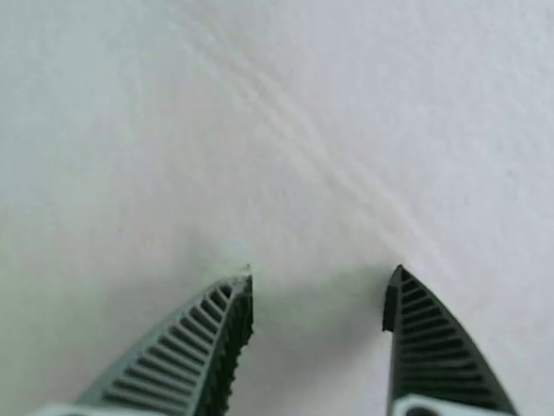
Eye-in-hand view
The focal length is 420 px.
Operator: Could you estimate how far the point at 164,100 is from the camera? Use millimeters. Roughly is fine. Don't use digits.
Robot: one hundred thirty-nine millimetres
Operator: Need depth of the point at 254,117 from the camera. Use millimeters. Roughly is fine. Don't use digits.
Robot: one hundred thirty-six millimetres
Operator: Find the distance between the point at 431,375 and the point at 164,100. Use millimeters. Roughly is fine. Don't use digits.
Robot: one hundred ten millimetres
